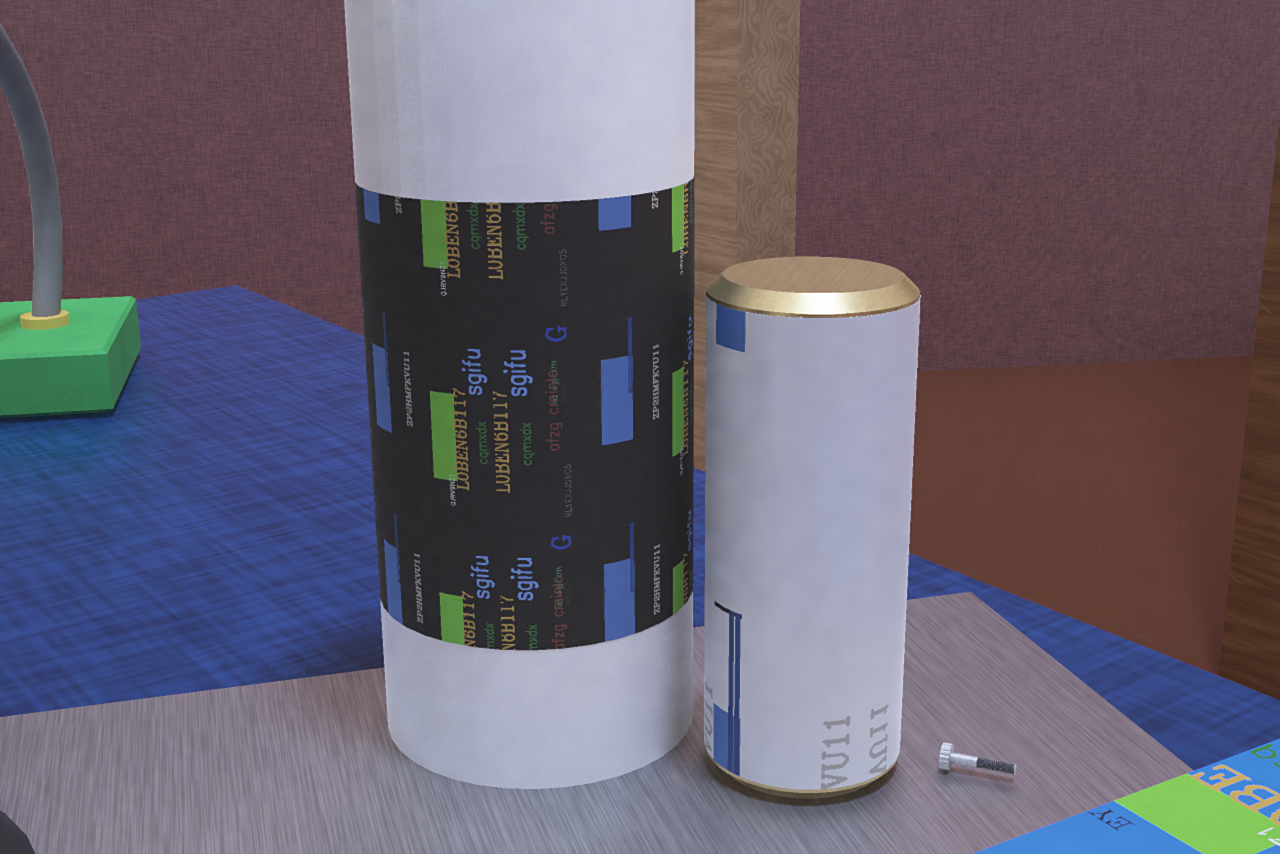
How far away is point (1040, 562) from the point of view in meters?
2.187

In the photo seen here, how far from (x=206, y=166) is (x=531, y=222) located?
260.8 centimetres

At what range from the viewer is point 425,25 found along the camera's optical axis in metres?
0.365

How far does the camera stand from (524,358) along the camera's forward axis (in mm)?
384

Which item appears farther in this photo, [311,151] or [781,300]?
[311,151]

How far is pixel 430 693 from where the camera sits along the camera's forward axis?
421 millimetres

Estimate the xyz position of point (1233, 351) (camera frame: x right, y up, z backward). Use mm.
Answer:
(1207, 154, -3232)

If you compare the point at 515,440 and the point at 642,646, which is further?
the point at 642,646

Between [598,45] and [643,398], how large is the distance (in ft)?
0.288

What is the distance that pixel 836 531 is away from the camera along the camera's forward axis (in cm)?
38.7

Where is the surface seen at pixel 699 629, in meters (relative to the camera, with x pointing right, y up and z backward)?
(0.019, -0.066, -0.514)

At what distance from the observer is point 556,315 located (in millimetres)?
382

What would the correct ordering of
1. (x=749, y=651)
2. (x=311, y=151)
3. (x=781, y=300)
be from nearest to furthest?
(x=781, y=300) → (x=749, y=651) → (x=311, y=151)

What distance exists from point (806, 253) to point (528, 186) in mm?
2707

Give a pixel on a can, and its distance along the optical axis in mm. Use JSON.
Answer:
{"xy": [807, 520], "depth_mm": 386}

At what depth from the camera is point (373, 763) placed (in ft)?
1.419

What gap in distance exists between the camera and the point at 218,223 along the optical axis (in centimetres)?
287.0

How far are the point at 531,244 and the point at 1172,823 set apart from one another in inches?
7.59
